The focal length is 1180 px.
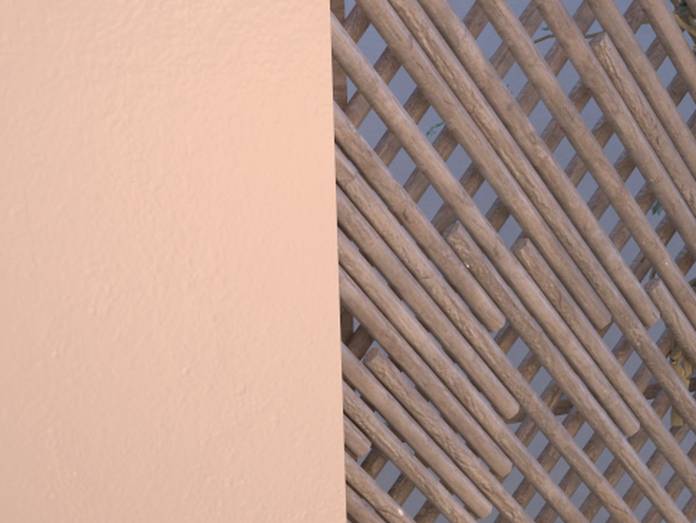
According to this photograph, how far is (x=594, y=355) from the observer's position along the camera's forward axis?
2.27 meters

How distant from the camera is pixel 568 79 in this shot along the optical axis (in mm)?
4013

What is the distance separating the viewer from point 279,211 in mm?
313

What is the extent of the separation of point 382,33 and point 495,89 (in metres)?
0.22

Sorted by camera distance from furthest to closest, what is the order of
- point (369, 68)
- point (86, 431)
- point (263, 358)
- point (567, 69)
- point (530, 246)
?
point (567, 69)
point (530, 246)
point (369, 68)
point (263, 358)
point (86, 431)

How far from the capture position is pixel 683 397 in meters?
2.39

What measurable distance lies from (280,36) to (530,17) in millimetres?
1974

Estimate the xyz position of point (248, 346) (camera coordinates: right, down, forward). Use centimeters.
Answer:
(-2, 2, 31)

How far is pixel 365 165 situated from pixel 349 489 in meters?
0.48

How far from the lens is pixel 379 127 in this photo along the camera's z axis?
3730mm

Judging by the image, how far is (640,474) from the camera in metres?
2.35

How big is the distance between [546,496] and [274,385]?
78.3 inches

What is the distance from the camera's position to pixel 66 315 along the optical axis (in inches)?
11.4

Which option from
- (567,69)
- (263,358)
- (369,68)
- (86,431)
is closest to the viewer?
(86,431)

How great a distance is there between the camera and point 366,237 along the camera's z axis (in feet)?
6.54

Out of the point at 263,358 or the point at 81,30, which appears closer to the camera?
the point at 81,30

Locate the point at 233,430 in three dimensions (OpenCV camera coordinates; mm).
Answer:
(-28, 40, 307)

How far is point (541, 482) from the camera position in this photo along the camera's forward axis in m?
2.21

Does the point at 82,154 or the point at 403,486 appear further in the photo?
the point at 403,486

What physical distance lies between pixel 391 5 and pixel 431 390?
1.83 feet

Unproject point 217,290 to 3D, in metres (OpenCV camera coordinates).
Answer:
(-0.03, 0.01, 0.31)

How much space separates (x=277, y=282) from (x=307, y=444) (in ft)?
0.13

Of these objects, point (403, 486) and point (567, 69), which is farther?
point (567, 69)
